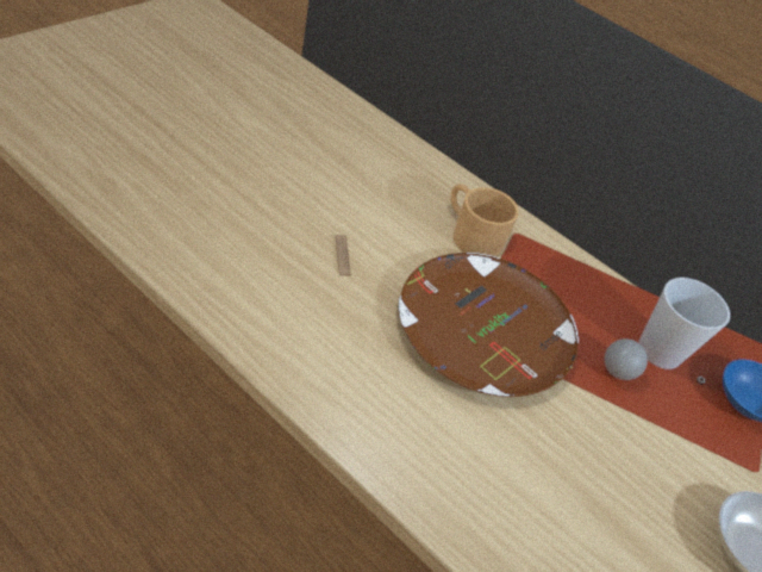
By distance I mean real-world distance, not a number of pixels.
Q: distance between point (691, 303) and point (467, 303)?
about 0.307 m
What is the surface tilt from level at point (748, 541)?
about 0 degrees
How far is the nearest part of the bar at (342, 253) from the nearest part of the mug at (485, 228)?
about 0.165 m
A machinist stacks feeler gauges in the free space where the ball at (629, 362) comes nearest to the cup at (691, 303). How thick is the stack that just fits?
about 0.027 m
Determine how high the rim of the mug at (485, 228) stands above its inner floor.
about 0.070 m
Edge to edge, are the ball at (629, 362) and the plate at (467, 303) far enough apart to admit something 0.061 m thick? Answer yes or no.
no
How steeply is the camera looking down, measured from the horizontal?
about 46 degrees
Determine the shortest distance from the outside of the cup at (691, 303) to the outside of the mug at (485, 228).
about 0.222 m
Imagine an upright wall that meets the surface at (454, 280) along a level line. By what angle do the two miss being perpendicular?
about 0 degrees
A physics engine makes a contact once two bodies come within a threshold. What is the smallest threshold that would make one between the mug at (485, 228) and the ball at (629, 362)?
about 0.214 m
